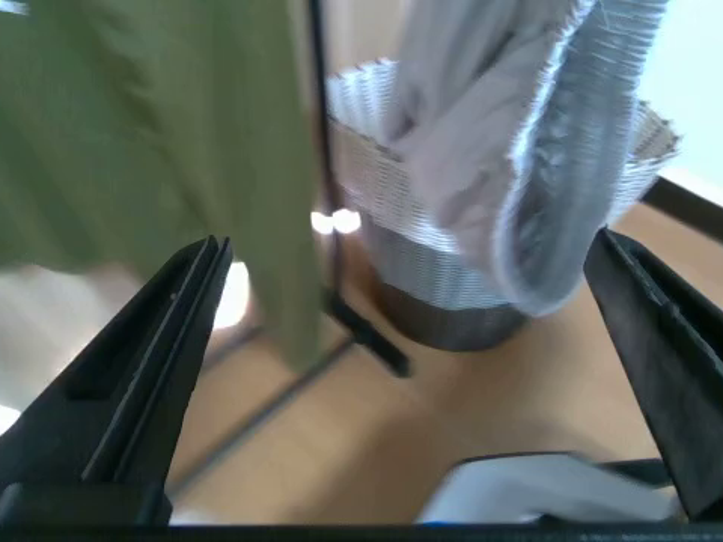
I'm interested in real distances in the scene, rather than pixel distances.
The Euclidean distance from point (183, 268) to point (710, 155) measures 116.1 centimeters.
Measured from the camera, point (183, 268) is 14.6 centimeters away.
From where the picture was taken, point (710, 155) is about 99.1 centimeters away.
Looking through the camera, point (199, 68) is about 33.9 centimeters away.
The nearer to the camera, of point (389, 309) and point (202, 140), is point (202, 140).
